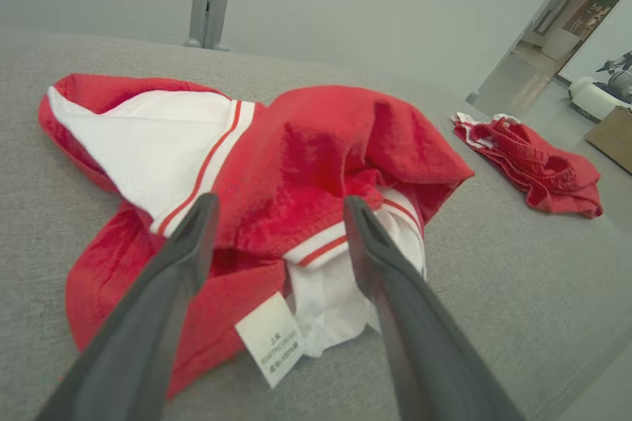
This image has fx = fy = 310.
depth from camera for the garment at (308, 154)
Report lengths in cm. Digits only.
16.4
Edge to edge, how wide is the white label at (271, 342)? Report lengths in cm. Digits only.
2.6
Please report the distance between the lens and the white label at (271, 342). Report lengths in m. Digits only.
0.139
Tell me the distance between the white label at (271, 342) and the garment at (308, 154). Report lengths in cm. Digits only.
9.3
